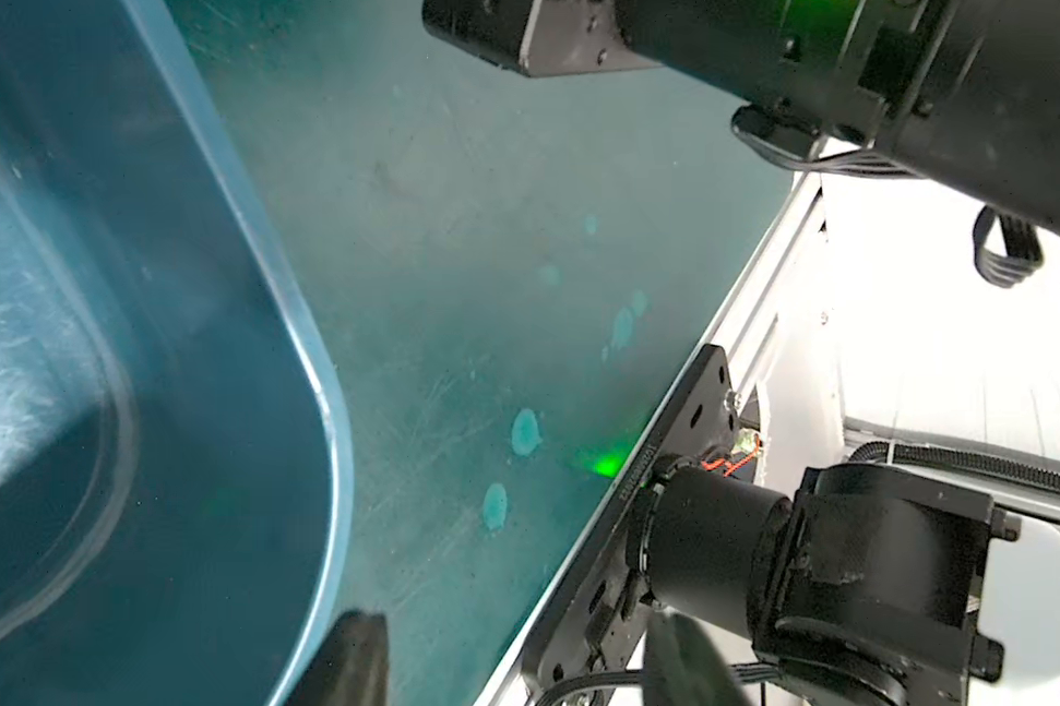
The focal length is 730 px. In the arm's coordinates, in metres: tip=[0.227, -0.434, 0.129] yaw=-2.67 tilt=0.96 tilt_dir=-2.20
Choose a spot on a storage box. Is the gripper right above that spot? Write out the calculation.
Storage box: at (280, 290)
Where the gripper would land: (180, 485)
Error right in the picture ~ 0.000 m
Error up in the picture ~ 0.042 m
Picture right, in the arm's axes = (cos(yaw), sin(yaw)) = (cos(-2.67), sin(-2.67)) = (-0.891, -0.454)
Picture up, in the arm's axes = (-sin(yaw), cos(yaw)) = (0.454, -0.891)
Move = error right * picture right + error up * picture up = 0.000 * (-0.891, -0.454) + 0.042 * (0.454, -0.891) = (0.019, -0.037) m
Target = tip + move = (0.227, -0.434) + (0.019, -0.037) = (0.246, -0.471) m
Length of the move = sqrt(0.019**2 + (-0.037)**2) = 0.042 m
Lined up (within 0.02 m)? 0.042 >= 0.02, so no
